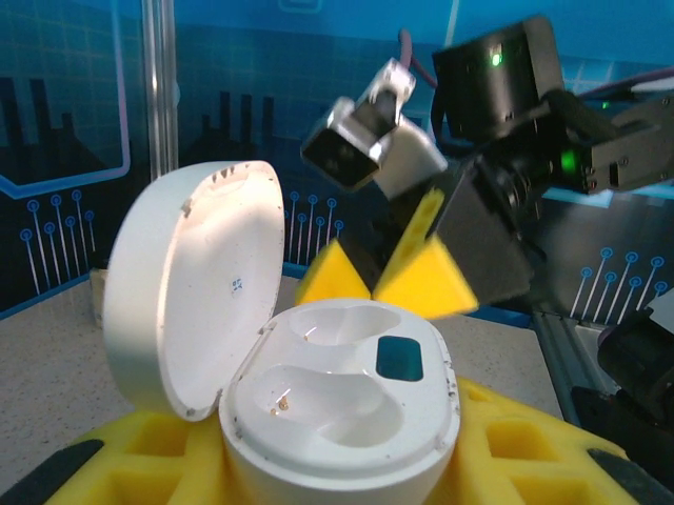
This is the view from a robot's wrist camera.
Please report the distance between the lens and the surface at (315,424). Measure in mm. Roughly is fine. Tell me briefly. It's roughly 62mm from the lens.
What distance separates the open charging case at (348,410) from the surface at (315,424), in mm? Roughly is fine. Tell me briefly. Just about 5mm.
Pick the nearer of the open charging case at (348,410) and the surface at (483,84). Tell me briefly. Looks like the open charging case at (348,410).
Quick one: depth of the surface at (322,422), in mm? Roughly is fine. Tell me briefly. Its depth is about 63mm.
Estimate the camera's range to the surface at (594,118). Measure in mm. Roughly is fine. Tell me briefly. 250mm.
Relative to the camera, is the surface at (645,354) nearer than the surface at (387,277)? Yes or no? No.
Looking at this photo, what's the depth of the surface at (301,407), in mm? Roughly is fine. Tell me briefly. Maybe 65mm.
